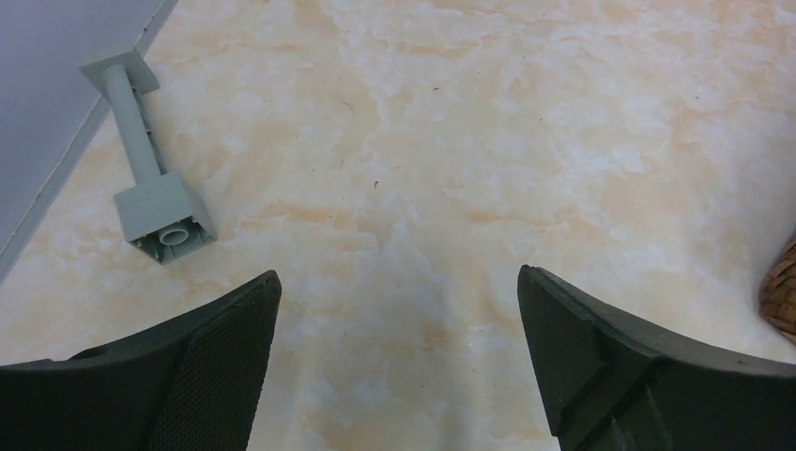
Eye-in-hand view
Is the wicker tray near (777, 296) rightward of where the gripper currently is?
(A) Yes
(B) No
(A) Yes
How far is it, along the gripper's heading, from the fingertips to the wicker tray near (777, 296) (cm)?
2.0 cm
